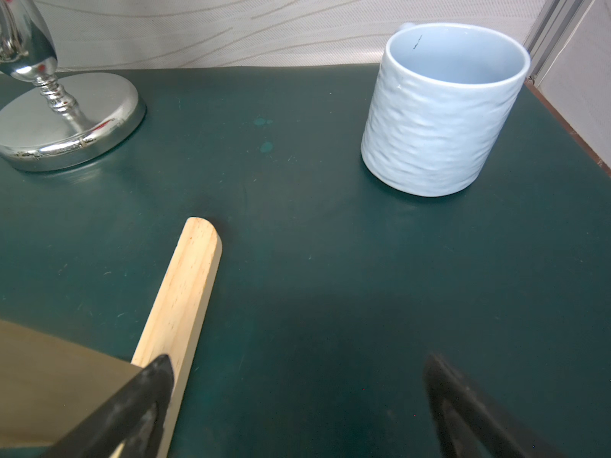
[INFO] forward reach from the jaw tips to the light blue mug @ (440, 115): 126 millimeters
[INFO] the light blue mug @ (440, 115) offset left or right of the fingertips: 96 millimeters right
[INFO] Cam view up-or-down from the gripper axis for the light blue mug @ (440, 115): up
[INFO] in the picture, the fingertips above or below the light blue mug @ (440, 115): below
